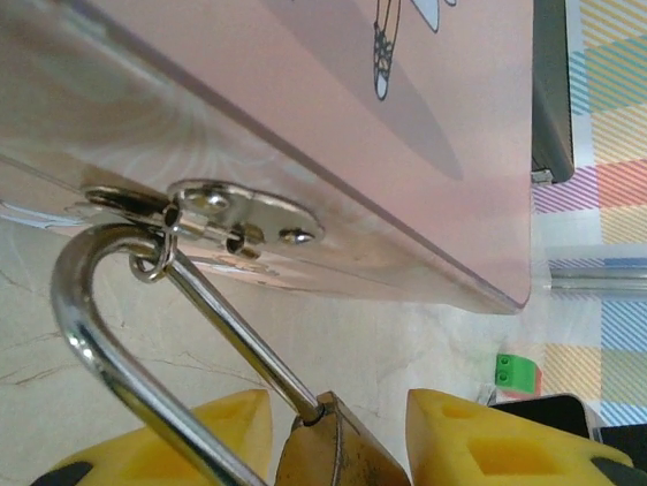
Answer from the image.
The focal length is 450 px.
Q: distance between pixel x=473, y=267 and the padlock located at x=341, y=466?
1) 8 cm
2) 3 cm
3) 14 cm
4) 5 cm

4)

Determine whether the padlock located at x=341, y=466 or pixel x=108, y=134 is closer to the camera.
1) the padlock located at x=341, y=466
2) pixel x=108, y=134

2)

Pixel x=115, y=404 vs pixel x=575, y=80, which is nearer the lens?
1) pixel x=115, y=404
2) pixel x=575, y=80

1)

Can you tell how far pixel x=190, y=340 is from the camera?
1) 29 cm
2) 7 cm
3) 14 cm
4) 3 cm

3)

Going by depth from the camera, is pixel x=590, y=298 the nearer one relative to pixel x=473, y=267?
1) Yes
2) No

2)

